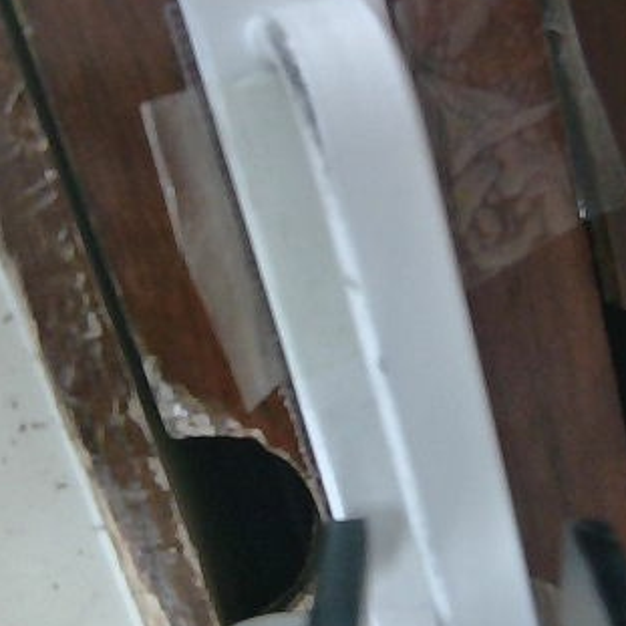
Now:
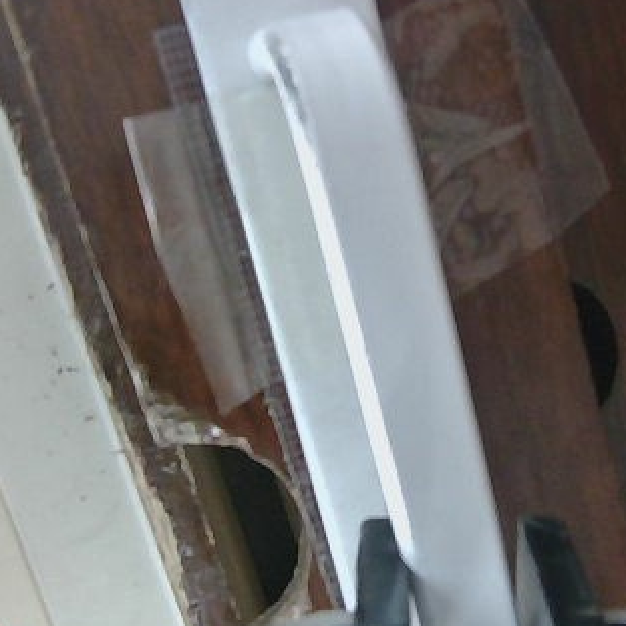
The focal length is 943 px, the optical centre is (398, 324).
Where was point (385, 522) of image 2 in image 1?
moved
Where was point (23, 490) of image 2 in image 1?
out of view
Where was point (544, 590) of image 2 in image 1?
on the gripper
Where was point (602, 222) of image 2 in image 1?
out of view
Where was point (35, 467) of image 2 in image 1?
out of view
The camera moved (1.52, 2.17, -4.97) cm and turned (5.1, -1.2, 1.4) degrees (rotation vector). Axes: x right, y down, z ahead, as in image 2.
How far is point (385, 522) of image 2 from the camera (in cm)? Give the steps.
Match in image 1: it moved, so can't triangulate
Depth by eye ≈ 14.7 cm
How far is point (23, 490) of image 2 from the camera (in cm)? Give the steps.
Match in image 1: out of view, so can't triangulate
Depth by eye ≈ 20.2 cm
